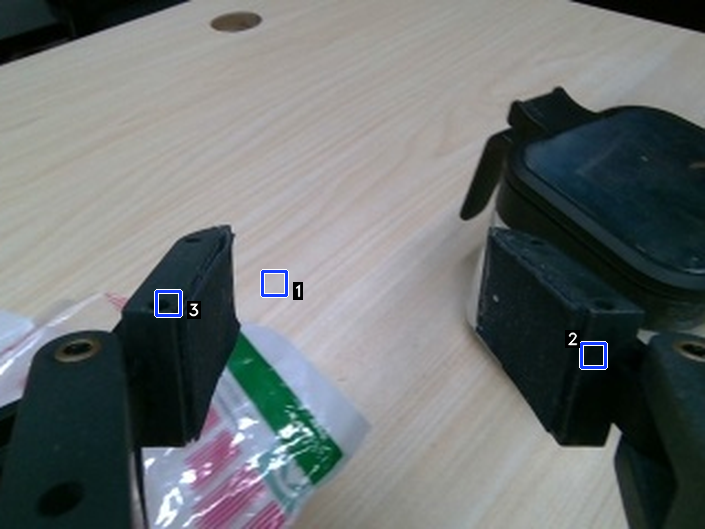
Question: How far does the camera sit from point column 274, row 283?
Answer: It's about 9.3 inches away.

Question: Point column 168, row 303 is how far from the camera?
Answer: Looks like 2.8 inches.

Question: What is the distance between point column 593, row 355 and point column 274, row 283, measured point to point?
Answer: Looks like 7.0 inches.

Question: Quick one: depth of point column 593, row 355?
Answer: I'd say 2.9 inches.

